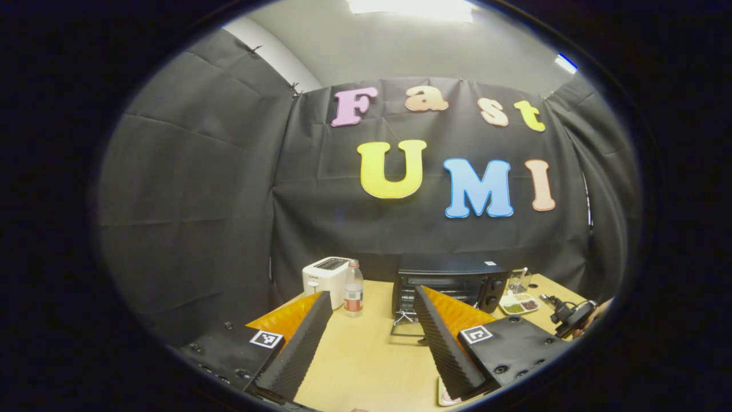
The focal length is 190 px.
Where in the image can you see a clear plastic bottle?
[353, 294]

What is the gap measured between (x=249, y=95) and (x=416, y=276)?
1315 mm

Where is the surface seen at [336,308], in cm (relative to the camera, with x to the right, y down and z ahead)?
(-10.5, 39.9, 56.2)

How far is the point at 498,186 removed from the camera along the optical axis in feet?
2.380

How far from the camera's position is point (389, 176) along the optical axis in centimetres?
87.8

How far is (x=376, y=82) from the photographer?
3.194ft

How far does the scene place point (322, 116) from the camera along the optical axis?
997 millimetres

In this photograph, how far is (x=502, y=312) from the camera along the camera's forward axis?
1.279 ft

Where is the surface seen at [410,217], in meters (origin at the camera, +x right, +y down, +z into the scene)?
(0.206, 0.036, 0.829)

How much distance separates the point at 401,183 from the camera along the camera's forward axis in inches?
33.13

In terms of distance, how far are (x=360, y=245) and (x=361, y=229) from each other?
0.090m

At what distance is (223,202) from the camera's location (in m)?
0.639

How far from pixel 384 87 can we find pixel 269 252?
1.347m

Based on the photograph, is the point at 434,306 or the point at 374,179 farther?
the point at 374,179

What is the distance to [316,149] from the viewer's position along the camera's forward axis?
0.976 meters

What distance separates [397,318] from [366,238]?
46.9 cm

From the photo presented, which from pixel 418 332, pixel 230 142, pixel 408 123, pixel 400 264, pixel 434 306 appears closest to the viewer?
pixel 434 306

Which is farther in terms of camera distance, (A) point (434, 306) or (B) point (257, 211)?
(B) point (257, 211)
